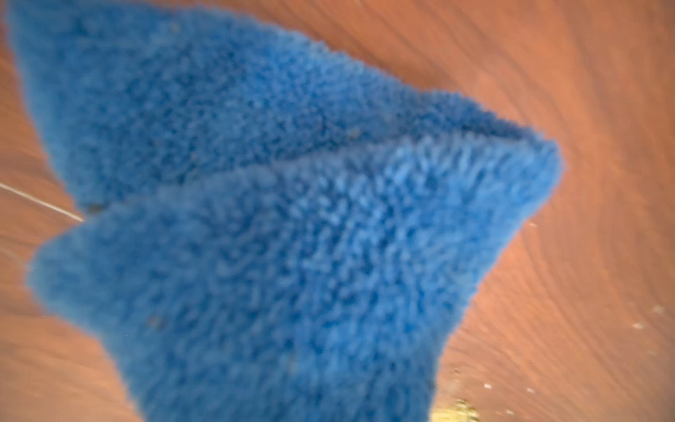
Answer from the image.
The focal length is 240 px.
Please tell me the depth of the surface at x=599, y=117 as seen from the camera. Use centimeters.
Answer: Estimated at 6.9 centimeters.
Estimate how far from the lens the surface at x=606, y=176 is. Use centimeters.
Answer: Estimated at 7.6 centimeters.
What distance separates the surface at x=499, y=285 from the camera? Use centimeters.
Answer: Looks like 9.2 centimeters.
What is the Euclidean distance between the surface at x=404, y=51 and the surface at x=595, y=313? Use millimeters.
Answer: roughly 129 millimeters
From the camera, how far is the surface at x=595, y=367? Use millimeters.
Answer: Estimated at 114 millimeters.
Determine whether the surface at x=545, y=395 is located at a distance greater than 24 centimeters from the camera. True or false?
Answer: false
